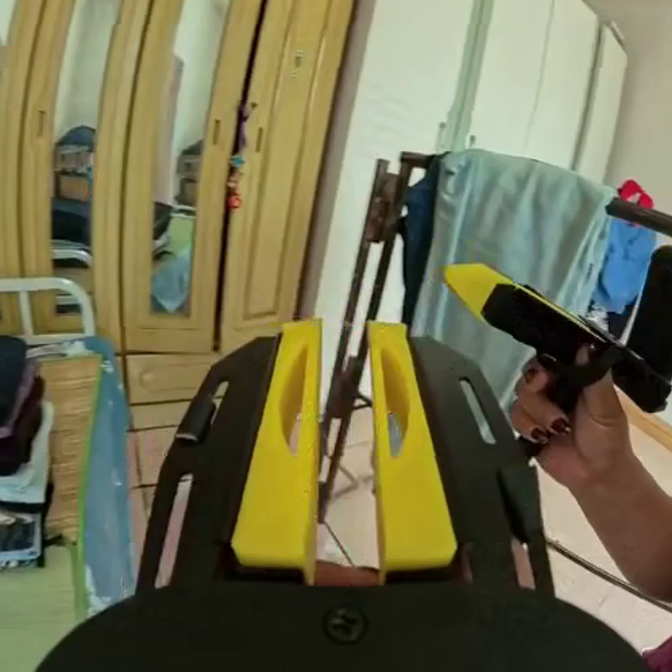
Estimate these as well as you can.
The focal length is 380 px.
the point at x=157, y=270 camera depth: 1.68 metres
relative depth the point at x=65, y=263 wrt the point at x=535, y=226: 0.73 metres
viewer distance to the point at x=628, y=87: 2.62 metres
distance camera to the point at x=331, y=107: 1.67 metres
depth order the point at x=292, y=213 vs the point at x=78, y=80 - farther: the point at x=292, y=213
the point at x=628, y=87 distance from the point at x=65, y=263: 4.83 metres
